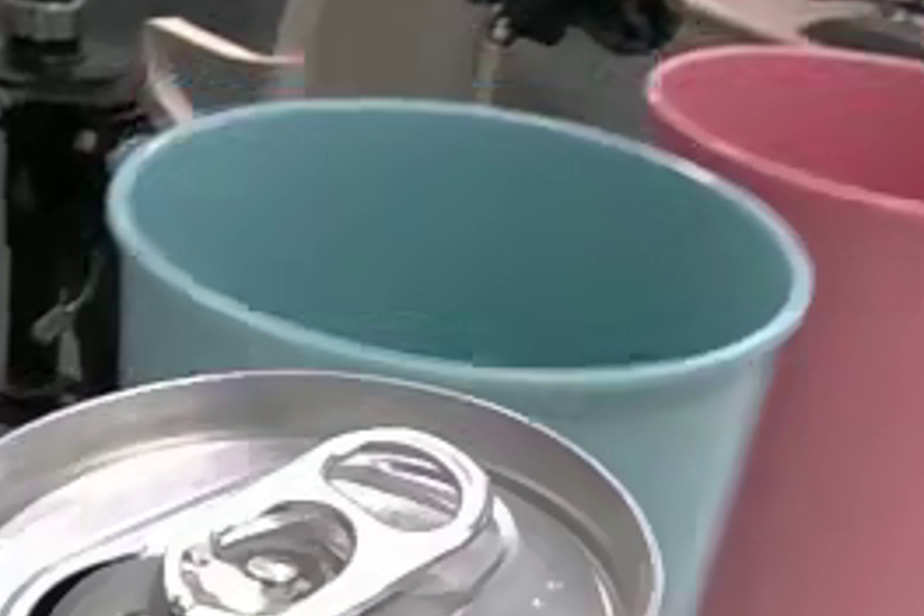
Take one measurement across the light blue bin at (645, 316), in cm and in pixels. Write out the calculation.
Real size ~ 16.2 cm
Edge pixels: (170, 137), (743, 461)
Size in pixels = sqrt((743 - 170)**2 + (461 - 137)**2) = 658 px
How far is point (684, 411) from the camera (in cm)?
27.2
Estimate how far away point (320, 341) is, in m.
0.263
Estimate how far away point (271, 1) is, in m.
4.712
